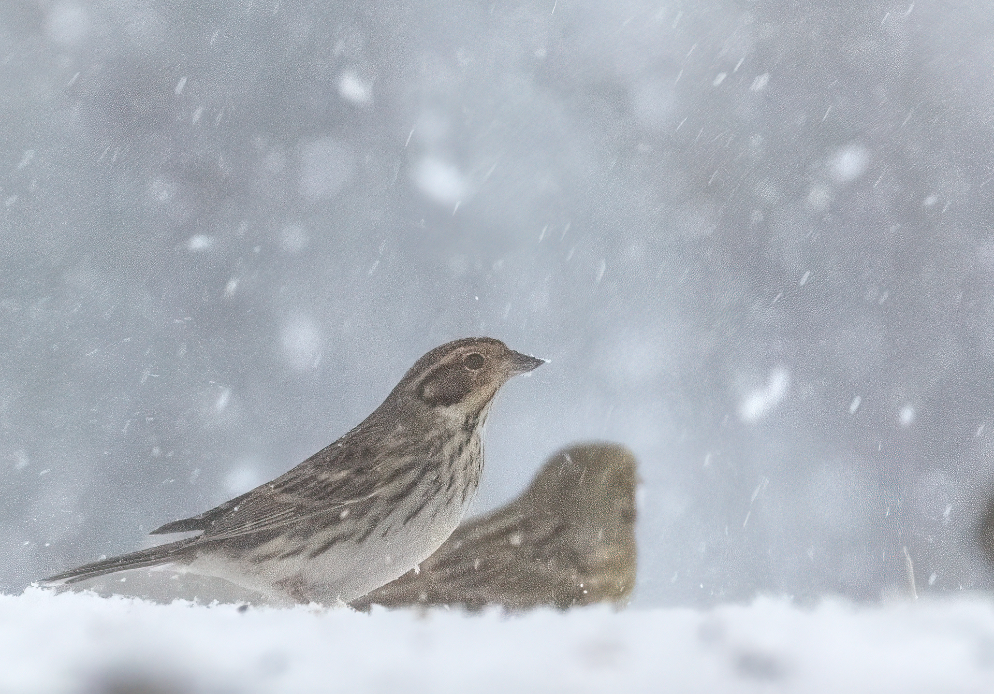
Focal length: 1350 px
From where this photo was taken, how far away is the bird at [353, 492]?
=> 33.1 cm
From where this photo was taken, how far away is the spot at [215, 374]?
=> 44.4 cm
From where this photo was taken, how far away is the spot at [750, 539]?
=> 48.8 cm
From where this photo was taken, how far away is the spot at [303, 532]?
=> 32.5 cm
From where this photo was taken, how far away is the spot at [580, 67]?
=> 48.8 cm
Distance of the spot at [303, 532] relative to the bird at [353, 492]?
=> 1.6 cm
